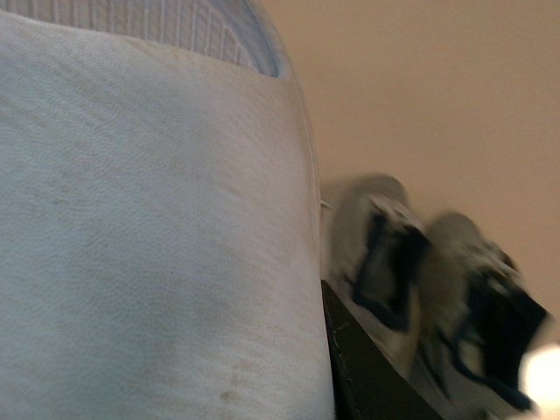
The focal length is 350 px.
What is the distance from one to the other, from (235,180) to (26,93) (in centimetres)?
3.8

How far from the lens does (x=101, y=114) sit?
6.0cm

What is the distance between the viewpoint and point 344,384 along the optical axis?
0.064 meters

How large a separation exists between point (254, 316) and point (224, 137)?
0.034 m

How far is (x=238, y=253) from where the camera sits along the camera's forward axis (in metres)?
0.065

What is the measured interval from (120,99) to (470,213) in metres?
0.399

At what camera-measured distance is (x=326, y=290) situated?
8.5 cm

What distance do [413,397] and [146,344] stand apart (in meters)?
0.047

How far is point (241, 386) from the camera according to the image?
0.059 metres

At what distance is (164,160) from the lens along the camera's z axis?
0.062 metres

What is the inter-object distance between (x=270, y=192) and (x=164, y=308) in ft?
0.095

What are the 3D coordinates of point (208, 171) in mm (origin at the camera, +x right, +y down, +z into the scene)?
(-13, -8, 64)

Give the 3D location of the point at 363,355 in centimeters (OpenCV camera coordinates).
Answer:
(1.7, 2.8, 7.0)

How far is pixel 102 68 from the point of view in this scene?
0.205 feet

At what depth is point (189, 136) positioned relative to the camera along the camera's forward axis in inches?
2.53

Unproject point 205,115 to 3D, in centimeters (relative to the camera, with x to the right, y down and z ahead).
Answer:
(-1.4, -1.9, 6.6)

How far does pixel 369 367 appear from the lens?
0.067 meters

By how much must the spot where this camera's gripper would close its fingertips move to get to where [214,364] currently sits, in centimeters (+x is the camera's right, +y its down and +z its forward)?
(-1.9, 0.3, -4.2)

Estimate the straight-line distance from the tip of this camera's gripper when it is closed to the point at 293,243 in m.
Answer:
0.032
